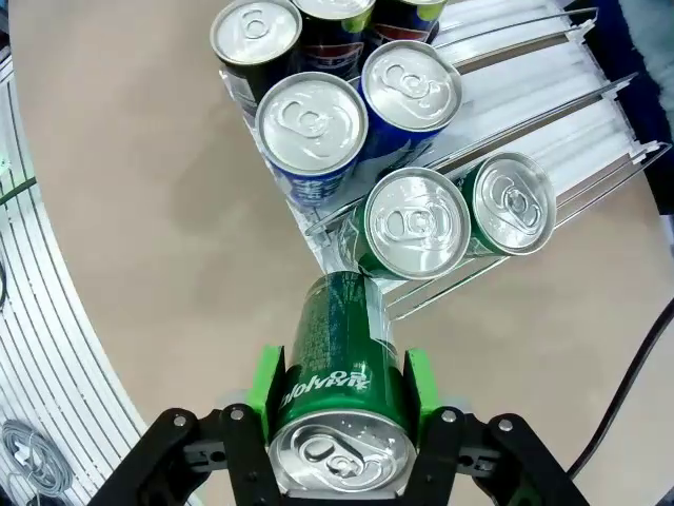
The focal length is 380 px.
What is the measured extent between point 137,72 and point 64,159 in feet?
0.369

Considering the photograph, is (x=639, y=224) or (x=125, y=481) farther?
(x=639, y=224)

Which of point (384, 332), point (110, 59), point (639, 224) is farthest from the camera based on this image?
point (639, 224)

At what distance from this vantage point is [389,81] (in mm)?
170

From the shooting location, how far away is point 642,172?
1.060ft

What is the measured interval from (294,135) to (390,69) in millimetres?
59

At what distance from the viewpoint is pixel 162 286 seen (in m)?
0.306

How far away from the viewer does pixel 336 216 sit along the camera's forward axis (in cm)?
30.2

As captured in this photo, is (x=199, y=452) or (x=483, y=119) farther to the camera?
(x=483, y=119)

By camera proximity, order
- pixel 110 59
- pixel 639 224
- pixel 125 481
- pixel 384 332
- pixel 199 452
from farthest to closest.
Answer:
pixel 639 224
pixel 110 59
pixel 384 332
pixel 199 452
pixel 125 481

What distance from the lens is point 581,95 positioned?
312mm

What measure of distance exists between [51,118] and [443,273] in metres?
0.402

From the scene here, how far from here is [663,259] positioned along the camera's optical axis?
324mm

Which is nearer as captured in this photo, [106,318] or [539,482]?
[539,482]

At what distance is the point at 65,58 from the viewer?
29.5 cm

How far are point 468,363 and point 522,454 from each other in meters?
0.244

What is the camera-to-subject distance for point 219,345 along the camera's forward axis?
309 mm

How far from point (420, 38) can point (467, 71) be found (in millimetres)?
105

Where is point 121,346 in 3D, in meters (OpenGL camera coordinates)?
(-0.196, -0.075, -0.305)

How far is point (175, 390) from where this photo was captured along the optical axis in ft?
1.010

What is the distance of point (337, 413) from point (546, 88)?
36.7cm

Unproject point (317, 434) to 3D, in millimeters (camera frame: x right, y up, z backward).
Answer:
(-5, -50, -103)

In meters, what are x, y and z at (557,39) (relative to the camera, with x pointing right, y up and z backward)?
(0.243, 0.245, -0.312)
